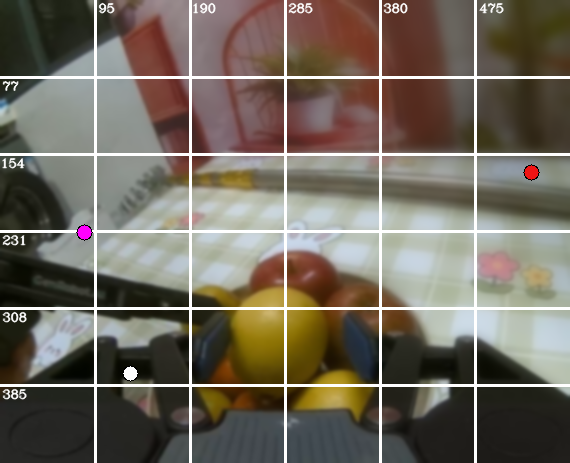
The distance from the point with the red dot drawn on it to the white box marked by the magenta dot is 137 centimetres.
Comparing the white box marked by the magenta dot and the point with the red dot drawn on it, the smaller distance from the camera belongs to the point with the red dot drawn on it.
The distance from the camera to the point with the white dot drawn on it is 8 centimetres.
